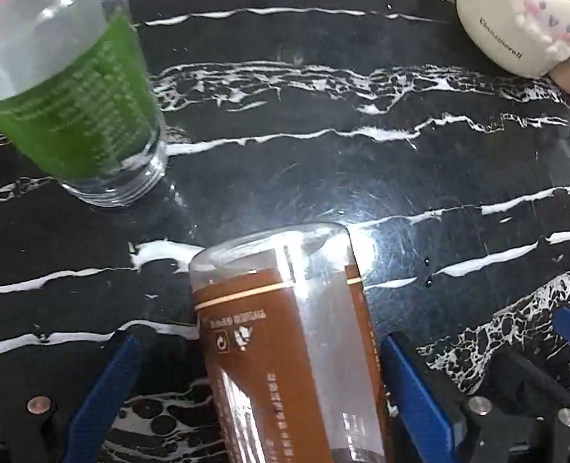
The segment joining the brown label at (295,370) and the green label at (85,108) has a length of 9.7 centimeters.
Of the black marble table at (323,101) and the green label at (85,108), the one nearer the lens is the green label.
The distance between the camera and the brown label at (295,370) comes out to 9.0 centimeters.
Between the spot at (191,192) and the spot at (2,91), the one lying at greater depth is the spot at (191,192).
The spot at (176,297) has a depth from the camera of 15.0 centimeters.
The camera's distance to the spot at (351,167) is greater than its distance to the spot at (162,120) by 3.0 centimeters.
